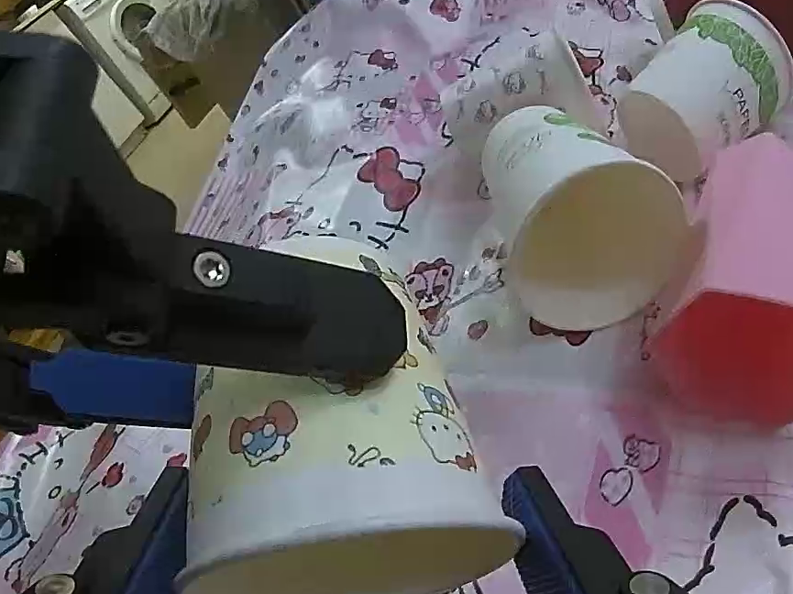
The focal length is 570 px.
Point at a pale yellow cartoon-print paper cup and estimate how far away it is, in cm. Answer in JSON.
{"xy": [331, 498], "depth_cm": 8.0}
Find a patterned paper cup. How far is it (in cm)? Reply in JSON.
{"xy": [524, 71], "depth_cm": 23.2}
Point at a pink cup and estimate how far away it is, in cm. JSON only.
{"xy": [743, 345], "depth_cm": 13.5}
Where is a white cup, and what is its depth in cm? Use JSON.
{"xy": [591, 220], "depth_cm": 17.4}
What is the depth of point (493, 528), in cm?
8.7
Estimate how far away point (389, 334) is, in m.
0.094
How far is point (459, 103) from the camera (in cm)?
25.4
